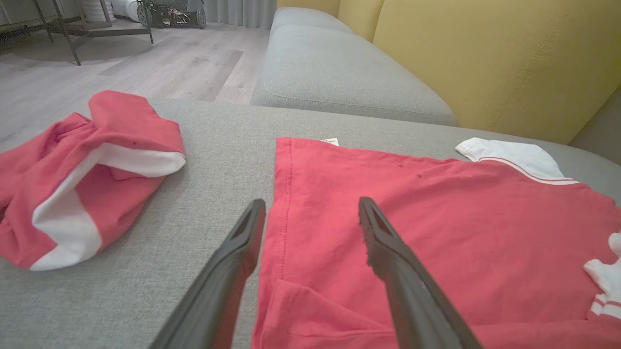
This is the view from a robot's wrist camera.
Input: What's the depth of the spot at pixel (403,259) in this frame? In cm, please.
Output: Depth: 7.4cm.
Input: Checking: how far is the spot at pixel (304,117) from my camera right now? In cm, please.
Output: About 39.0cm.
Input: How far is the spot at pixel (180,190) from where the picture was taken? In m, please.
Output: Roughly 0.226m.
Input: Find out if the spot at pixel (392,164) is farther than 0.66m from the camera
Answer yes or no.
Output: No
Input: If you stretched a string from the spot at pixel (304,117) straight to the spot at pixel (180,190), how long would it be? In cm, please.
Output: My estimate is 23.2cm.
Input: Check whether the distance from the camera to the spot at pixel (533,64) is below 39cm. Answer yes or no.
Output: No
